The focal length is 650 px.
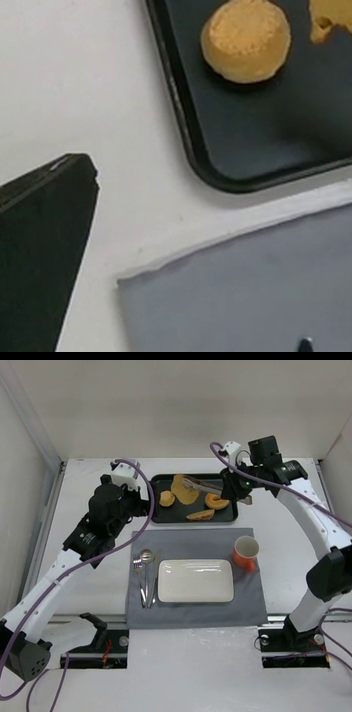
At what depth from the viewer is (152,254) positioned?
45.2 centimetres

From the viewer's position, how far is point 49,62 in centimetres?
50.6

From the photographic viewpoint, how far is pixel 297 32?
0.494m

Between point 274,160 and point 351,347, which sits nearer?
point 351,347

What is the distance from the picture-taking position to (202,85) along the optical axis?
1.599 feet

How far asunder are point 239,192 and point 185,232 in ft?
0.147

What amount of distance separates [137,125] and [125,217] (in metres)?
0.067

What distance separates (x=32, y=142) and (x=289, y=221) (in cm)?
18.9

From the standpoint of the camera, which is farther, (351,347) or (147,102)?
(147,102)

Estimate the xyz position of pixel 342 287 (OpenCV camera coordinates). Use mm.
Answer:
(109, 74, 429)

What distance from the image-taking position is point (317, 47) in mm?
489

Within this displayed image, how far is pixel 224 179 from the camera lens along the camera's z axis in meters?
0.456

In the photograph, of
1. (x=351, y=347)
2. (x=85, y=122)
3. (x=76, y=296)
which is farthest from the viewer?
(x=85, y=122)

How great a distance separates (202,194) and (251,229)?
0.042 m

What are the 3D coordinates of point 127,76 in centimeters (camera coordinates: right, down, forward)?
(-3.5, -7.5, 49.7)

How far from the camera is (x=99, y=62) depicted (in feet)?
1.649

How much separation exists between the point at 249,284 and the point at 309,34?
0.197 m

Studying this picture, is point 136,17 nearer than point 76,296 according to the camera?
No

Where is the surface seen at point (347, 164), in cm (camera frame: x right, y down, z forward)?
(11.9, -0.7, 44.7)

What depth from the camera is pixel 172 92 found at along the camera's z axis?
46.8 centimetres

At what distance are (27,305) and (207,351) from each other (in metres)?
0.311

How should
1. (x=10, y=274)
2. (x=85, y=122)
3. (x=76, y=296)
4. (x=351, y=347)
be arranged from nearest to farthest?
1. (x=10, y=274)
2. (x=351, y=347)
3. (x=76, y=296)
4. (x=85, y=122)

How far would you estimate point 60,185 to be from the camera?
14.2 cm
